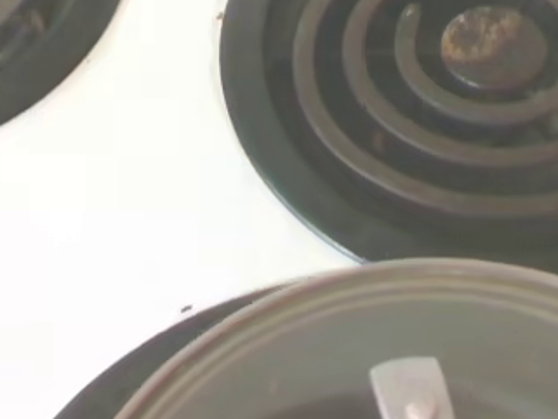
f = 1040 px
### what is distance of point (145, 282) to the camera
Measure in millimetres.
It's roughly 309 mm from the lens.

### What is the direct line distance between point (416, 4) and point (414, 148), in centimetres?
Close to 5.9 cm.

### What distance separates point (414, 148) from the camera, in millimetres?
Roughly 312 mm from the viewpoint.

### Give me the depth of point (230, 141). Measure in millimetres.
It's 331 mm away.

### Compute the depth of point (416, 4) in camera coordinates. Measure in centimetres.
About 34.3 cm from the camera.

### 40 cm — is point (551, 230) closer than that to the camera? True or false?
True.

